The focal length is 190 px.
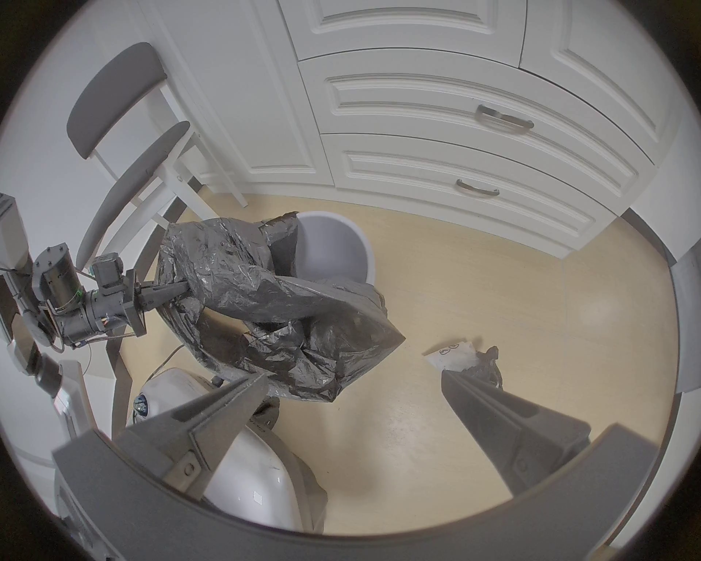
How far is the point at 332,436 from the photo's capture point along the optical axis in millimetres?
374

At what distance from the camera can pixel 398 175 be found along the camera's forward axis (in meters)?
0.446

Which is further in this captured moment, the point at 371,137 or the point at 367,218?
the point at 367,218

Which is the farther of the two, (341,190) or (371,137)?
(341,190)

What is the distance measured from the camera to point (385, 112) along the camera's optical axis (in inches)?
11.91

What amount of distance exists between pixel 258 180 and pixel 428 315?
755 millimetres

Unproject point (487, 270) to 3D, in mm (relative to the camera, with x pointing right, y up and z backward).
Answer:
(386, 29, -462)

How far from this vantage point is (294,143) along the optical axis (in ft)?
1.453

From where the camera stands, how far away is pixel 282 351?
21.9cm

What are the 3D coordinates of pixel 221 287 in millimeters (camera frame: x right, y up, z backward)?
(-135, -7, -175)

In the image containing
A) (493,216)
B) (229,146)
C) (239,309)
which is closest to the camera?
(239,309)

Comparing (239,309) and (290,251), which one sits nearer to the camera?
(239,309)

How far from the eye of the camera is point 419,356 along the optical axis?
418 millimetres

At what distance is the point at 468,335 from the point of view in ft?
1.357

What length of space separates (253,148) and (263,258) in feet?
1.619

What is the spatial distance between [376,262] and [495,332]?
373mm

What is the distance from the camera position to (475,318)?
1.394ft

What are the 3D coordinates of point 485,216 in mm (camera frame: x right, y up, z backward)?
(381, 181, -449)

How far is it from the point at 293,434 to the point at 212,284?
43.6 centimetres

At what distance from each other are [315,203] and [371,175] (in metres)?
0.256

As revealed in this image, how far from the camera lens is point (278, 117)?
369 millimetres

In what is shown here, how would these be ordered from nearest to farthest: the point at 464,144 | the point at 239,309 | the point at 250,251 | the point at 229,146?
the point at 239,309
the point at 250,251
the point at 464,144
the point at 229,146

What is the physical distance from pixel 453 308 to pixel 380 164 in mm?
410
